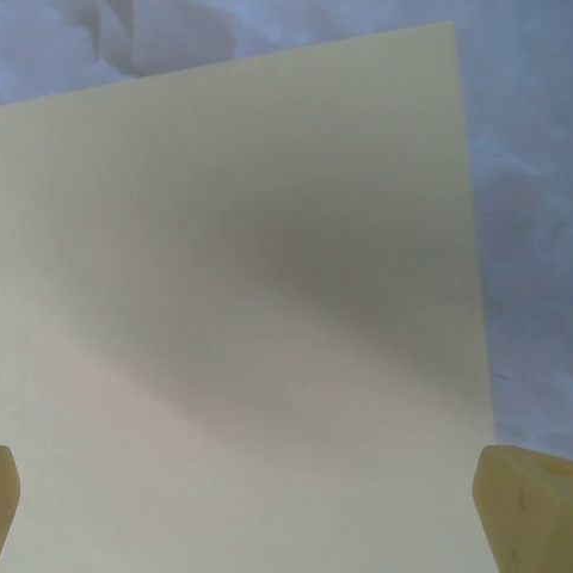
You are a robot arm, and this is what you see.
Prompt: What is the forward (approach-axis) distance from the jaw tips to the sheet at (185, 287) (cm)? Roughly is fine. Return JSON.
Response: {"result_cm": 6}

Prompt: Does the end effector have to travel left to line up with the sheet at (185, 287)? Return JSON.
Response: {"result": true}

